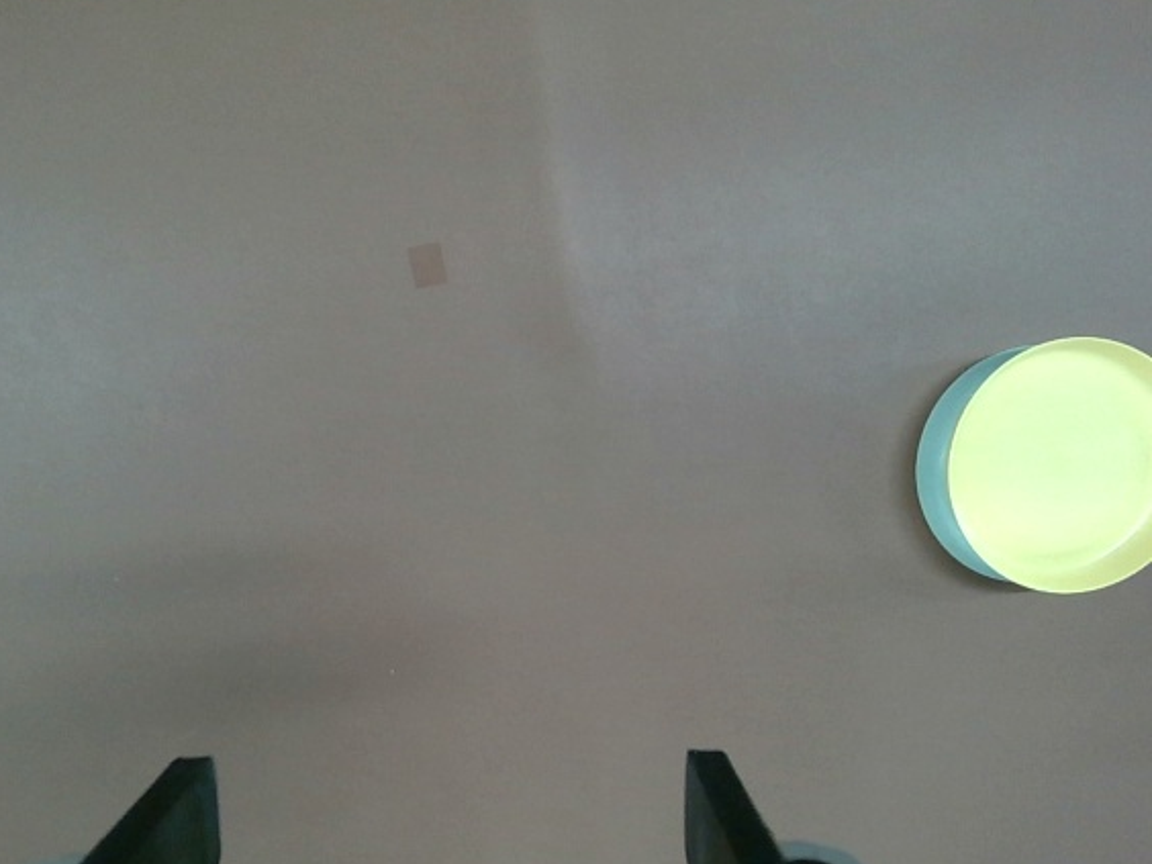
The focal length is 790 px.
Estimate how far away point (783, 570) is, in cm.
60.5
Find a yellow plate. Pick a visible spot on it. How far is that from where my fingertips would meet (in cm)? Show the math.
Where the fingertips would meet: pixel (455, 767), depth ≈ 16.4 cm
Yellow plate: pixel (1050, 454), depth ≈ 58.3 cm
Ahead = object depth - fingertip depth = 58.3 - 16.4 = 41.9 cm
Right of the fingertips ≈ 41.6 cm
Down from the fingertips ≈ -7.3 cm
Straight-line distance = sqrt(ahead^2 + right^2 + down^2) = sqrt(41.9^2 + 41.6^2 + (-7.3)^2) = 59.5 cm
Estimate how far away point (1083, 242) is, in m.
0.582
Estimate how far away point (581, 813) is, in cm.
62.3
